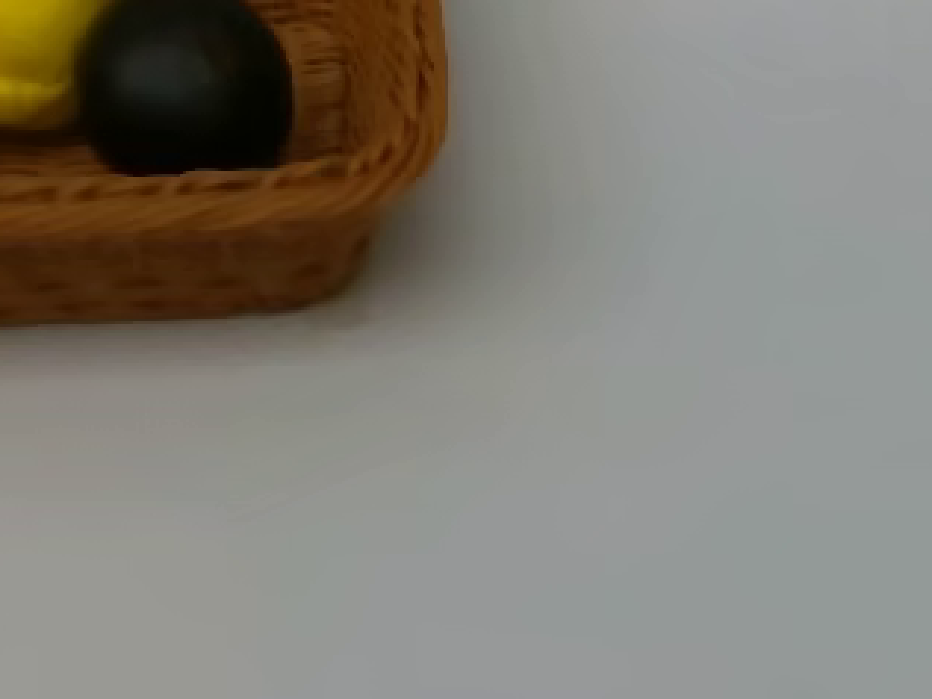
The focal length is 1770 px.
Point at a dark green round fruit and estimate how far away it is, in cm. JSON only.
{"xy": [181, 72], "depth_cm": 51.1}
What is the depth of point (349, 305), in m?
0.536
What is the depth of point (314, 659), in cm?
44.8
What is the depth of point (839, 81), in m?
0.611
